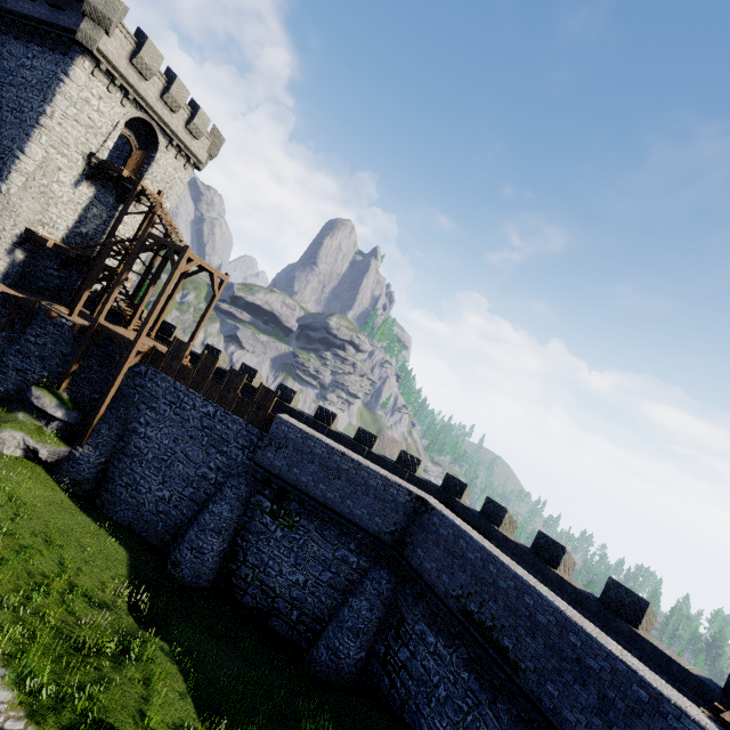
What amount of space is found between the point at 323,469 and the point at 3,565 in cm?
1151

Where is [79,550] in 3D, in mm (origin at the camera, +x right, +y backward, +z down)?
(-12048, -15391, 7816)

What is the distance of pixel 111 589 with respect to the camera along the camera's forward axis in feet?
48.0

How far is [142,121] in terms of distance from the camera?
2555cm

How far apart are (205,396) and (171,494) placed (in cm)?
544

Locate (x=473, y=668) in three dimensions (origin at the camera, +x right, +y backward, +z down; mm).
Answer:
(3728, -12492, 10404)

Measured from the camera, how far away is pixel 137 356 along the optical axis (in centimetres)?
2023

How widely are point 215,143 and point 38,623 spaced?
3201 cm

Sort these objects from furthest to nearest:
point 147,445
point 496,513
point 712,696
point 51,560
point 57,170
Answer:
point 57,170, point 147,445, point 496,513, point 51,560, point 712,696

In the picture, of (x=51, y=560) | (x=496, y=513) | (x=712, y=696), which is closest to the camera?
(x=712, y=696)

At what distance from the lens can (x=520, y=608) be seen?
11750mm

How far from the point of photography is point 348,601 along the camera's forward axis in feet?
53.3

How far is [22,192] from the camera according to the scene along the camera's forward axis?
20562mm

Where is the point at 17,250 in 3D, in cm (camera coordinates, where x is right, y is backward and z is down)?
(-2021, -2123, -667)

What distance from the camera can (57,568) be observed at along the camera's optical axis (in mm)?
13602

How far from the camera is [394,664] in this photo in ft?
48.5

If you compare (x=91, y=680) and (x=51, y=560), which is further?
(x=51, y=560)

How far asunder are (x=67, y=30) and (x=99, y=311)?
15.6m

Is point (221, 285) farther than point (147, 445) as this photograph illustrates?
Yes

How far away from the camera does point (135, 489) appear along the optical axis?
1980 centimetres

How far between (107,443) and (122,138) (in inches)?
984

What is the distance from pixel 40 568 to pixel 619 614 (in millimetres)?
20847

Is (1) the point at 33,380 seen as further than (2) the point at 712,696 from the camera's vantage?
Yes
